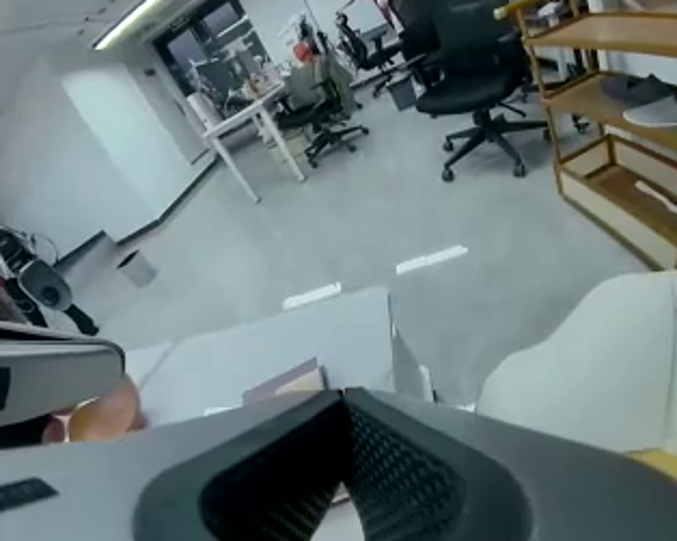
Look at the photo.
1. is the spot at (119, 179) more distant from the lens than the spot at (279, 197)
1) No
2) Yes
2)
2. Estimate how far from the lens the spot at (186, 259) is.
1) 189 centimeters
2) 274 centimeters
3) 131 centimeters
2)
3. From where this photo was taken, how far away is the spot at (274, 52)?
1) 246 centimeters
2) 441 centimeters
2)
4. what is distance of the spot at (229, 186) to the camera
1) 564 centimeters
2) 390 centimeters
2)
